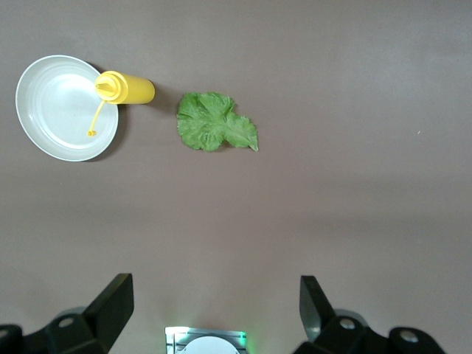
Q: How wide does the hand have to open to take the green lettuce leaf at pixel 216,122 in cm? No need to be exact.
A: About 10 centimeters
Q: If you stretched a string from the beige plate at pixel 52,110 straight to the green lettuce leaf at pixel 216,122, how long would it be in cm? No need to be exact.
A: About 33 centimeters
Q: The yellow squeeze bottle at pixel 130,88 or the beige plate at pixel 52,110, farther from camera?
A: The beige plate
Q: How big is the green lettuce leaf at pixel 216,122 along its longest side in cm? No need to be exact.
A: About 14 centimeters
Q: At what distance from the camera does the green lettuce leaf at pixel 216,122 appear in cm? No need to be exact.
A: About 55 centimeters
